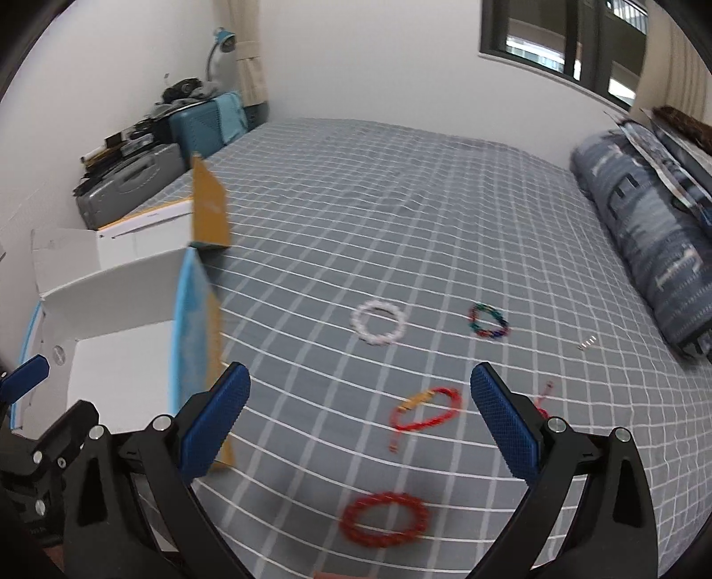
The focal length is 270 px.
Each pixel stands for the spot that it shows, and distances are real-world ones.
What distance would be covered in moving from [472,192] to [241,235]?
0.614 metres

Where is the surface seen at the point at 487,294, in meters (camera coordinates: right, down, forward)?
(0.205, 0.007, 0.422)

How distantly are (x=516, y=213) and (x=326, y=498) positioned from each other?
75.4 cm

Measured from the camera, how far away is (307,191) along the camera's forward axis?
67.5cm

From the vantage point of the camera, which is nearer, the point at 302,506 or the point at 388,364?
the point at 302,506

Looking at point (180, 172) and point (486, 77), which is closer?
point (486, 77)

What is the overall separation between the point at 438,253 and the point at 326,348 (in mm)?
284

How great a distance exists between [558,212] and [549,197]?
77mm

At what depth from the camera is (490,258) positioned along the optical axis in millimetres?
499

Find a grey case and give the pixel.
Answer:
(129,187)

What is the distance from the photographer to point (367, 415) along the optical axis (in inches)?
10.78

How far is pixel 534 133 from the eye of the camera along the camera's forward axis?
2.663 ft

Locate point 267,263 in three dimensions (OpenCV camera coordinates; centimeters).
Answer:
(-16.5, -4.5, 45.0)

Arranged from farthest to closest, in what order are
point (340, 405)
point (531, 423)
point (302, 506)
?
point (340, 405) > point (302, 506) > point (531, 423)

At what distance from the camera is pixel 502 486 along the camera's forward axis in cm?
20.8

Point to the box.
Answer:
(120, 285)

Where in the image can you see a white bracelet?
(379, 322)

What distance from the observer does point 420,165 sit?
810 mm

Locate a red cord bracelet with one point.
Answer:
[427, 410]

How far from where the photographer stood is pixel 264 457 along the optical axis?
235 mm

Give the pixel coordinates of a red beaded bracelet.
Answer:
(385, 519)

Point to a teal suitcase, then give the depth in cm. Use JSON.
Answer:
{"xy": [200, 127], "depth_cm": 82.8}

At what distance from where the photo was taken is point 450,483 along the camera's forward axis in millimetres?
219
